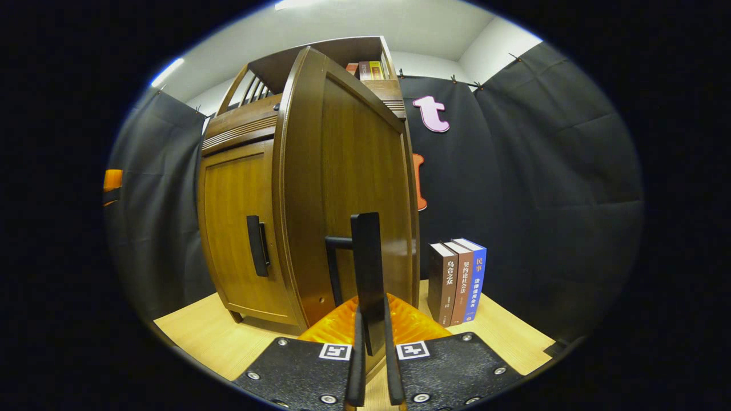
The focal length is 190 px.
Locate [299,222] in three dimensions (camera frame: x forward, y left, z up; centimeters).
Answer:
(14.5, 5.7, -1.2)

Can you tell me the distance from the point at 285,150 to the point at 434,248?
0.481 metres

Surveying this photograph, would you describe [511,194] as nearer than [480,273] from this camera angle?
No

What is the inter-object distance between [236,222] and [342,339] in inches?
16.47

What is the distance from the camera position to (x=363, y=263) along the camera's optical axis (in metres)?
0.120

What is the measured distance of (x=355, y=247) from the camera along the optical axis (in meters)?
0.116

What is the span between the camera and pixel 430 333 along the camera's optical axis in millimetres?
77

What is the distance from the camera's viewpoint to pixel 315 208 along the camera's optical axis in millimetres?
157

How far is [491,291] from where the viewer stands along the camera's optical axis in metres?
0.772

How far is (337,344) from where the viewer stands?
67 mm

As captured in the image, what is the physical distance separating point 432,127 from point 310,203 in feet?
3.172

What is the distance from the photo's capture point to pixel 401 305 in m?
0.121

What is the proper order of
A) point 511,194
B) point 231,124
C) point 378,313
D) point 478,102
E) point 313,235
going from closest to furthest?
point 378,313, point 313,235, point 231,124, point 511,194, point 478,102

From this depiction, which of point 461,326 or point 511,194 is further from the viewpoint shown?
point 511,194

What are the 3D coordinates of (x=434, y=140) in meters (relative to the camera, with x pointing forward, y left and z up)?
(0.868, -0.357, 0.420)

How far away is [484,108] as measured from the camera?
841mm

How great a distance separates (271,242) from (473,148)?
3.424 ft

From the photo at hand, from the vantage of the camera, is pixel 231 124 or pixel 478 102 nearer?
pixel 231 124

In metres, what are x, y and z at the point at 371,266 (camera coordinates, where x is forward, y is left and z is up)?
(0.126, -0.003, -0.047)

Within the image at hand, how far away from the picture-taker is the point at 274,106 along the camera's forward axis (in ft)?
1.092

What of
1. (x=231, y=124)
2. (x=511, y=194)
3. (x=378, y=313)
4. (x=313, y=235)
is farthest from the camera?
(x=511, y=194)

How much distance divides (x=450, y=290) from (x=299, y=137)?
19.14 inches

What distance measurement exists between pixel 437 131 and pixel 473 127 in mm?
243
